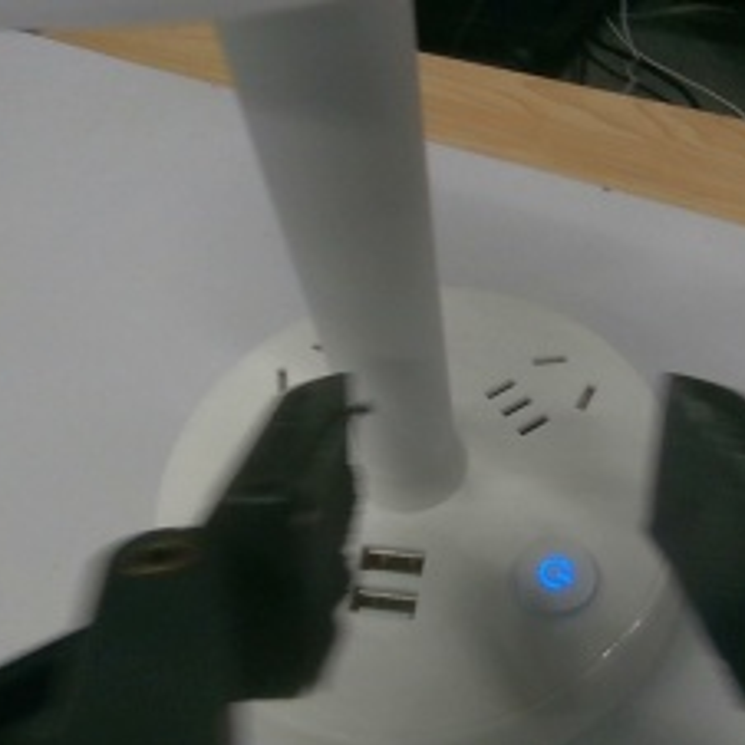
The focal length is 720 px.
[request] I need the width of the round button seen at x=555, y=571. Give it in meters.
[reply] 0.015 meters
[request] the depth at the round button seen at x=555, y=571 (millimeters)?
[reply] 136 millimeters
